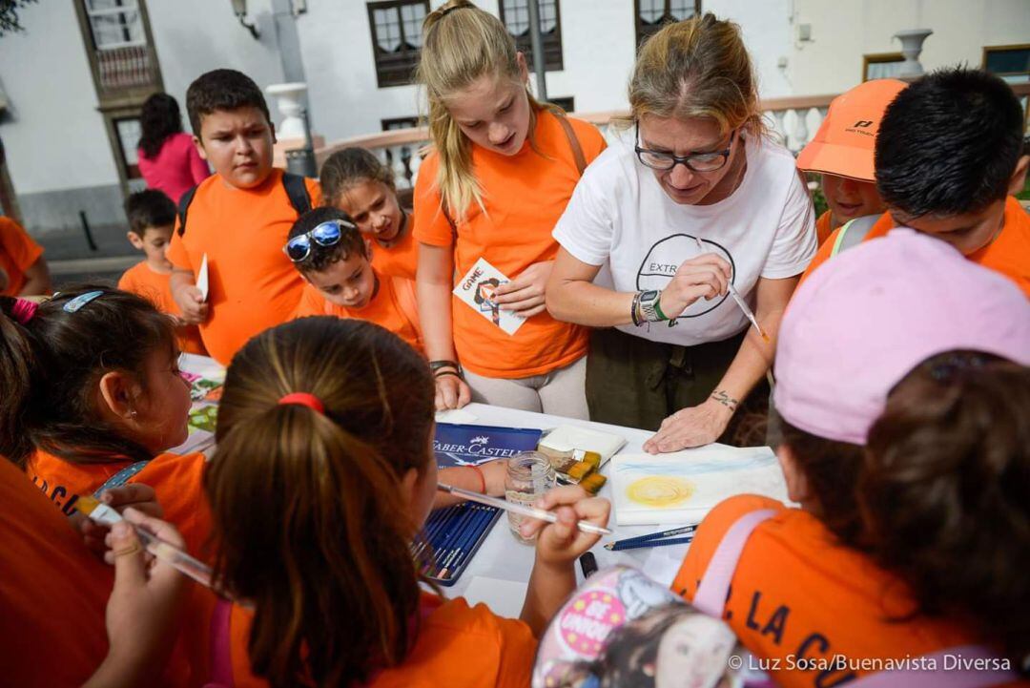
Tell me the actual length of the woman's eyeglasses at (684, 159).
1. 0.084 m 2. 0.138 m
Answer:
2. 0.138 m
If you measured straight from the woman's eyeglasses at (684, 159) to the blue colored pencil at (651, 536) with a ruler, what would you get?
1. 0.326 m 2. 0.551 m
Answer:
2. 0.551 m
